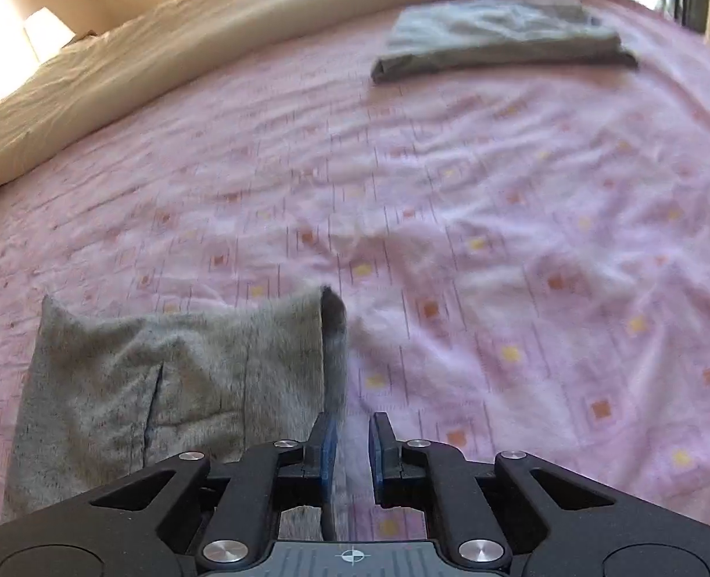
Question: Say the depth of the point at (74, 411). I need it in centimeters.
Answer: 25.1

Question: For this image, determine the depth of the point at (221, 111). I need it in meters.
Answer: 0.535

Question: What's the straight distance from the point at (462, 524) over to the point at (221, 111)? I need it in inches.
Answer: 23.0

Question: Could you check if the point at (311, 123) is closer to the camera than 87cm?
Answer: Yes.

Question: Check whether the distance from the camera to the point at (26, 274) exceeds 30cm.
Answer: Yes.

